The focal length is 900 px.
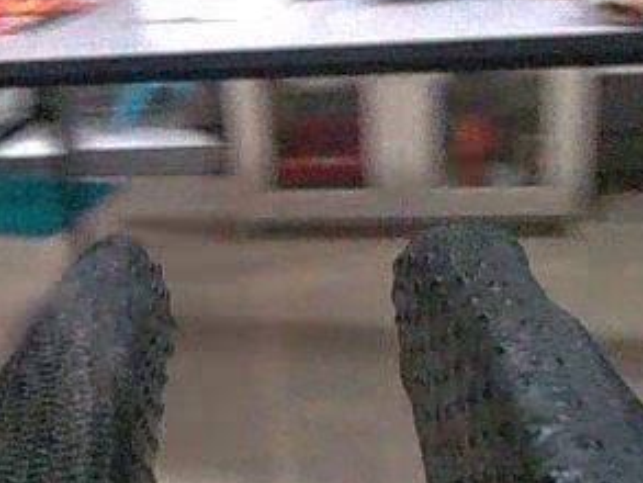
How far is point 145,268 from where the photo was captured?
8.9 cm

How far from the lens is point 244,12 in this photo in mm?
899

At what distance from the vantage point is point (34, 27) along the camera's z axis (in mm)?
962

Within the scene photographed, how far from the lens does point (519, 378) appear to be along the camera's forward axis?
72 millimetres

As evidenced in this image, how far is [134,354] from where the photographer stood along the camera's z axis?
0.251ft

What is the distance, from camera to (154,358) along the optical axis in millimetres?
83

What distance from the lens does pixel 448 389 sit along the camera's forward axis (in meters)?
0.086

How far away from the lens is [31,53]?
85.9 cm

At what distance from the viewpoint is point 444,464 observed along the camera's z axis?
8.7 centimetres
